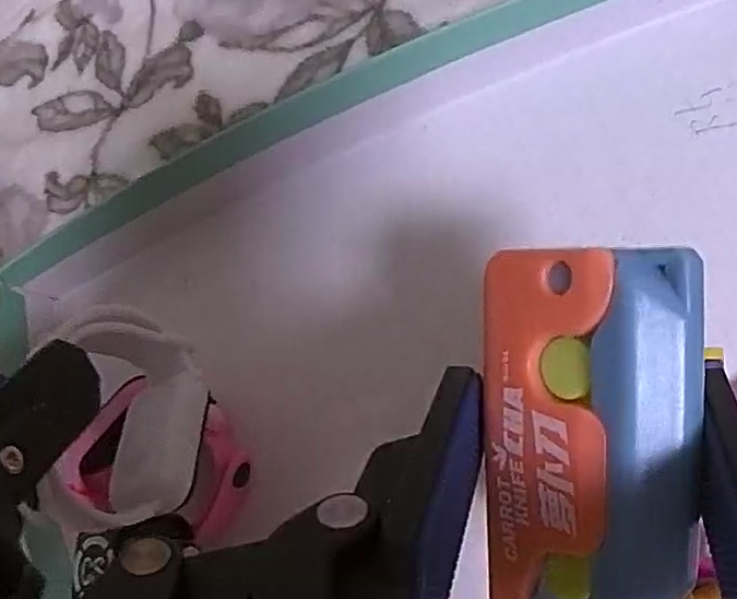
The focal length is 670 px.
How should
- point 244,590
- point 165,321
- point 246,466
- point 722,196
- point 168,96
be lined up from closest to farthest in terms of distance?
point 244,590 → point 722,196 → point 246,466 → point 165,321 → point 168,96

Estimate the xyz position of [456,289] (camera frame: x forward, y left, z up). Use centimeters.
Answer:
(18.7, -2.5, 0.3)

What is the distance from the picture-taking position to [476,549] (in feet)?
0.556

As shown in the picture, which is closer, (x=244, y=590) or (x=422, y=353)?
(x=244, y=590)

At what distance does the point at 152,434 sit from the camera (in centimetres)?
18.4

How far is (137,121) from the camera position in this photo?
250mm

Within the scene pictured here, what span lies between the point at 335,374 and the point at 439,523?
106mm

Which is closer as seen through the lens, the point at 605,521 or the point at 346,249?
the point at 605,521

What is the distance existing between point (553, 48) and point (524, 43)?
0.010 m

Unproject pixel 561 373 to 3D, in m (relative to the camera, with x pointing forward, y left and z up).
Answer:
(0.103, -0.030, -0.012)

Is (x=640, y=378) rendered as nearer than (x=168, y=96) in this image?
Yes

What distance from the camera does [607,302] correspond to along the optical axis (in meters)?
0.099

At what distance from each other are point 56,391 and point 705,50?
19.9 cm

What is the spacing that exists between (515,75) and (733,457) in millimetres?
144

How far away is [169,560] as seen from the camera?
0.084 meters

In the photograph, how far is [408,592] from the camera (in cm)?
7.7

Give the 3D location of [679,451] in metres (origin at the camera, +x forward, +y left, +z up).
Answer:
(0.094, -0.046, -0.025)

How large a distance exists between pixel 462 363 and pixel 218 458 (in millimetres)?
76

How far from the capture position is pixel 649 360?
0.313ft

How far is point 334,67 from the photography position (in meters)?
0.223

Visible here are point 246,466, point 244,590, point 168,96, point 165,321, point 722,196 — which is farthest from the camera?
point 168,96

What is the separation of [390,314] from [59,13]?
23.8 cm

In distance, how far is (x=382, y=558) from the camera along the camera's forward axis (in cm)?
8.2
